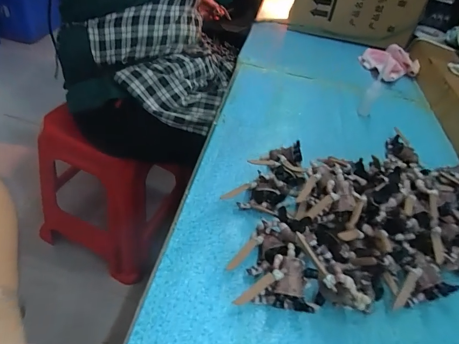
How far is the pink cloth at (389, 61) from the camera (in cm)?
78.4
